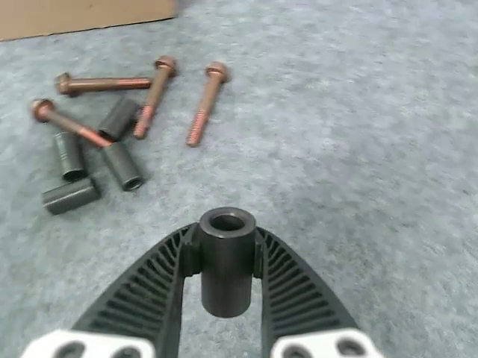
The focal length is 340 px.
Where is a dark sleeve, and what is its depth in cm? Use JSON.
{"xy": [225, 261], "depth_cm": 12.0}
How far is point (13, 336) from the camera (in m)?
0.213
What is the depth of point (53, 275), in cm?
22.8
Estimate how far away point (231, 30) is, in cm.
31.4
